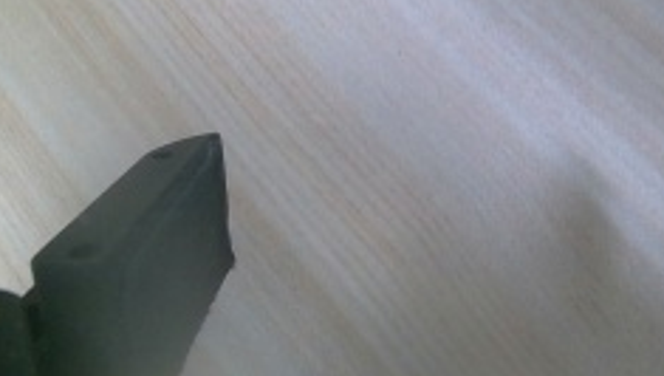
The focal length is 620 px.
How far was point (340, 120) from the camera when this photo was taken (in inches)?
5.36

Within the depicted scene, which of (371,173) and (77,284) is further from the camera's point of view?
(371,173)

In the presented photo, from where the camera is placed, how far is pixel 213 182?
9.6 centimetres

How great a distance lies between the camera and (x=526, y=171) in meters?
0.129

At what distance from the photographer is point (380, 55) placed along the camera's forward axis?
0.442 ft

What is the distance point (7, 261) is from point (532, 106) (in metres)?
0.122

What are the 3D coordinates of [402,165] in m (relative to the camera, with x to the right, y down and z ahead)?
(0.016, -0.005, 0.134)

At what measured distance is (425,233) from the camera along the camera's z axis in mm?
133

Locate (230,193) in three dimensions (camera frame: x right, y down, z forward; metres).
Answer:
(-0.022, 0.001, 0.140)

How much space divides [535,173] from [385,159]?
3.3 cm

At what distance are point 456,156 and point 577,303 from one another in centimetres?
4.0

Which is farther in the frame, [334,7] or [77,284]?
[334,7]

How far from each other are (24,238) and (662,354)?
141 millimetres

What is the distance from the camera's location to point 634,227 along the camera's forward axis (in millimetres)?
125

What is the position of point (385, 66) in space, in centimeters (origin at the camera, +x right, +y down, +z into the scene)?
(1.2, -2.7, 13.5)

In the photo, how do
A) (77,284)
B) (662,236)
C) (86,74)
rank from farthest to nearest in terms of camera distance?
1. (86,74)
2. (662,236)
3. (77,284)

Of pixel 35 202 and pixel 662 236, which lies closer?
pixel 662 236

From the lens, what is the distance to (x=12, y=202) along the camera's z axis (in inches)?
5.84

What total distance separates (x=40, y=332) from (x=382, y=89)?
8.5cm

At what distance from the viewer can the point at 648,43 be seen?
12.5 cm

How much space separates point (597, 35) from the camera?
12.7 centimetres

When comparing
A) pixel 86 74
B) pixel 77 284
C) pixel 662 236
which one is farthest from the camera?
pixel 86 74

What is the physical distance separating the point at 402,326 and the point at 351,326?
0.036 feet
